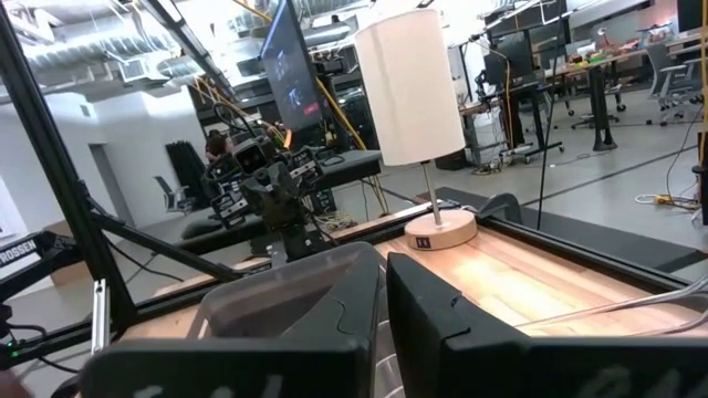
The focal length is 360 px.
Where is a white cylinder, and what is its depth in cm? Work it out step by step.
Pixel: (402, 51)
Edge pixels: (367, 97), (451, 78)
Size in the image = √((451 - 367)² + (97 - 78)²) = 86 px
Physical size ≈ 14.7 cm
Depth = focal length · physical size / size in the image = 360 · 14.7 / 86 = 61.5 cm
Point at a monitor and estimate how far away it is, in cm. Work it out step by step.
Pixel: (289, 67)
Edge pixels: (273, 21), (308, 127)
Size in the image = √((308 - 273)² + (127 - 21)²) = 112 px
Physical size ≈ 36.5 cm
Depth = focal length · physical size / size in the image = 360 · 36.5 / 112 = 117.3 cm
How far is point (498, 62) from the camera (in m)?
4.121
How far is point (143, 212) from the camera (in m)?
4.945
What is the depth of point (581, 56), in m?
4.175
